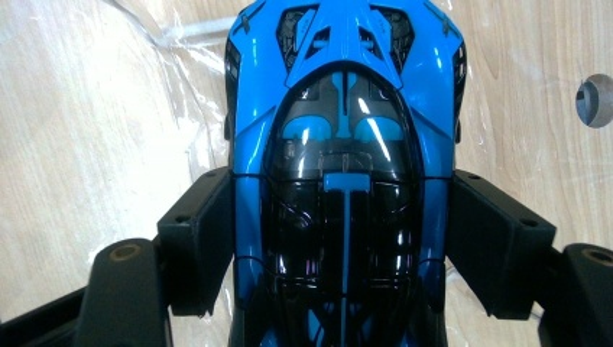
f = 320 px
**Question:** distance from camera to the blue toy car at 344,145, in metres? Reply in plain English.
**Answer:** The blue toy car at 344,145 lies at roughly 0.075 metres from the camera.

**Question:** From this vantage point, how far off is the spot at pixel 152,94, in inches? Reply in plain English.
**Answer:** The distance between the lens and the spot at pixel 152,94 is 8.7 inches.

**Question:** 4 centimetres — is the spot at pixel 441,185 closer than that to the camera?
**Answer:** no

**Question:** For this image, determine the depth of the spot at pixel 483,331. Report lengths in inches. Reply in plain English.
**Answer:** The range from the camera to the spot at pixel 483,331 is 11.4 inches.

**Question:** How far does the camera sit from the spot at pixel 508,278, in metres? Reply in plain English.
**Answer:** The spot at pixel 508,278 has a depth from the camera of 0.065 metres.

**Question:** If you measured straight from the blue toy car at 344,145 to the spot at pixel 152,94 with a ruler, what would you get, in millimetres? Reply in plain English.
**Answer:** Going straight from the blue toy car at 344,145 to the spot at pixel 152,94 covers 193 millimetres.

